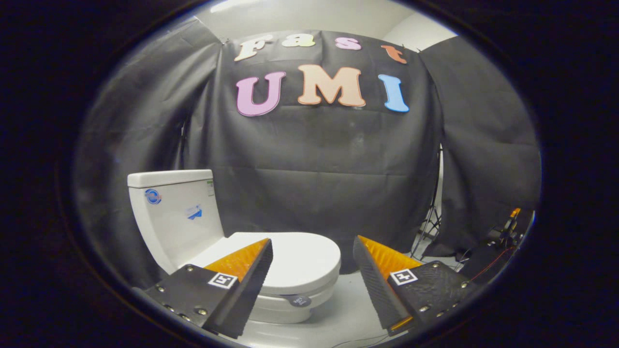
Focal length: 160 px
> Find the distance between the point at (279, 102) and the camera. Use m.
0.740
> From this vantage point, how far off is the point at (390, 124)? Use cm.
71.9
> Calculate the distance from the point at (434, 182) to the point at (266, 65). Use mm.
1300
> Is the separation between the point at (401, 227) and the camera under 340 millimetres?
no
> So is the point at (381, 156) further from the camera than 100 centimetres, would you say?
no
